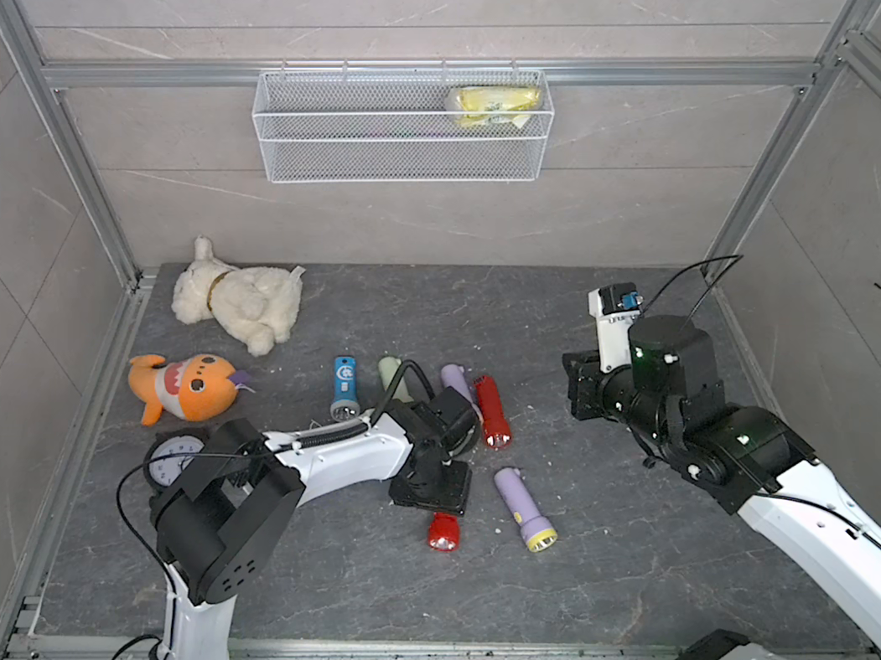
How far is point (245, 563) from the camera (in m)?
0.499
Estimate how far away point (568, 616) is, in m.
0.821
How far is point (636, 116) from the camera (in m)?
1.012
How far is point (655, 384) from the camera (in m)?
0.551
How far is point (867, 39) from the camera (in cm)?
86.4
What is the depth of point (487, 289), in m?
1.210
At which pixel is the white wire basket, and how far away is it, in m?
(445, 125), 0.918 m
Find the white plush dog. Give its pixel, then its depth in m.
(260, 306), 1.044 m
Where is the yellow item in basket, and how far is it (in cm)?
(487, 104), 86.1 cm
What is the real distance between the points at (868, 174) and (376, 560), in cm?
89.3
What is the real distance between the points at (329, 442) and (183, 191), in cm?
72.5
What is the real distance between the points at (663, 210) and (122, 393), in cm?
103.9
